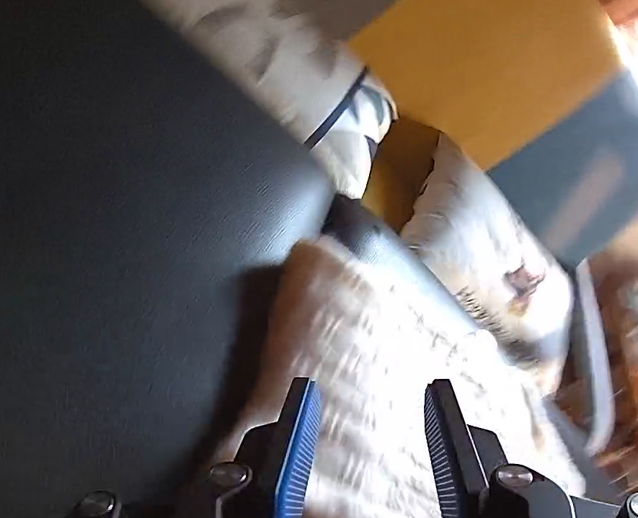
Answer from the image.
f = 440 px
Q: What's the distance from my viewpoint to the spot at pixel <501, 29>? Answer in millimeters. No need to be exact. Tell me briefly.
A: 710 millimeters.
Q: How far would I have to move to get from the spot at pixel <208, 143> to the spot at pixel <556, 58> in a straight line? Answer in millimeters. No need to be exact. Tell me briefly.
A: approx 767 millimeters
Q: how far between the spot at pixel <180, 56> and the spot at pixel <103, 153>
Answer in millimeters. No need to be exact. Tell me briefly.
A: The distance is about 115 millimeters.
